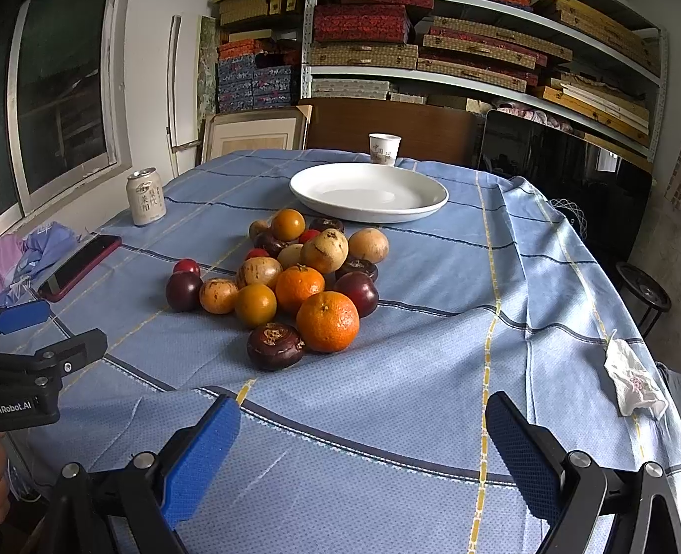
The depth gap between the point at <200, 342> and the farther point at <562, 281> is 94mm.
In this photo, of the point at <102, 330> and the point at <480, 408>, the more distant one is the point at <102, 330>.
The 3D distance between the point at <102, 330> and the point at <467, 368> comes to 346mm.
Of the point at <467, 368> and the point at <227, 157>, the shallower in depth is the point at <467, 368>.
From the look of it, the point at <475, 183> is 660mm from the camera.
The real-world distance between the point at <475, 183> and the point at <227, 157> is approximately 675mm.
